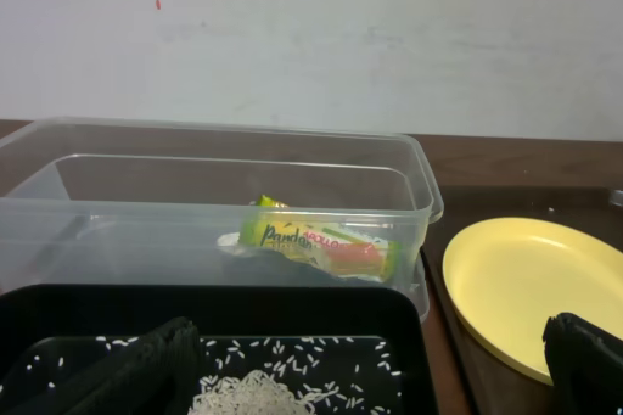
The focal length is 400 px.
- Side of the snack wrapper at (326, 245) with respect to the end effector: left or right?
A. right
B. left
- B. left
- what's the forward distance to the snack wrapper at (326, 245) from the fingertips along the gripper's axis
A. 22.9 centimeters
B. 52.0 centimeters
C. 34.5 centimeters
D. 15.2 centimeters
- D. 15.2 centimeters
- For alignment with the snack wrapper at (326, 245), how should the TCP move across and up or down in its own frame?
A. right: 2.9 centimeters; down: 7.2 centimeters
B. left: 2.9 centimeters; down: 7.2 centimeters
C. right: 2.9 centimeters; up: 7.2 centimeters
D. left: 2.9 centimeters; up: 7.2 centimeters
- B. left: 2.9 centimeters; down: 7.2 centimeters
